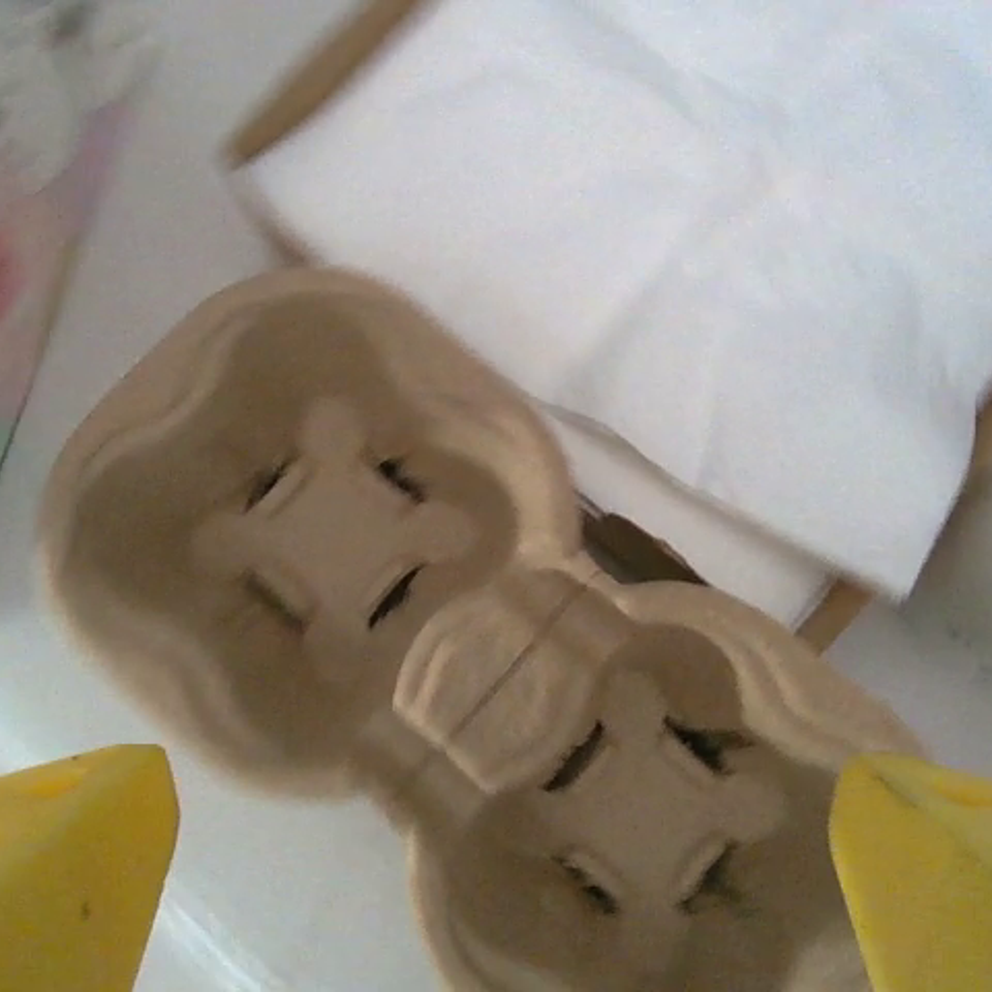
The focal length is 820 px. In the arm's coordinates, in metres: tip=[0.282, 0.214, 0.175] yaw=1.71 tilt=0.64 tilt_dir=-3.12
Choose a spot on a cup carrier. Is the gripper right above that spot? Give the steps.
Cup carrier: at (455, 683)
Where the gripper would land: (469, 717)
Error right in the picture ≈ -0.003 m
Error up in the picture ≈ 0.007 m
Picture right, in the arm's axes = (cos(yaw), sin(yaw)) = (cos(1.71), sin(1.71)) = (-0.139, 0.990)
Picture up, in the arm's axes = (-sin(yaw), cos(yaw)) = (-0.990, -0.139)
Move = error right · picture right + error up · picture up = -0.003 · (-0.139, 0.990) + 0.007 · (-0.990, -0.139) = (-0.007, -0.004) m
New position = tip + move = (0.282, 0.214) + (-0.007, -0.004) = (0.275, 0.210) m
Length of the move = √((-0.007)² + (-0.004)²) = 0.008 m
Lined up (within 0.02 m)? 0.008 < 0.02, so yes
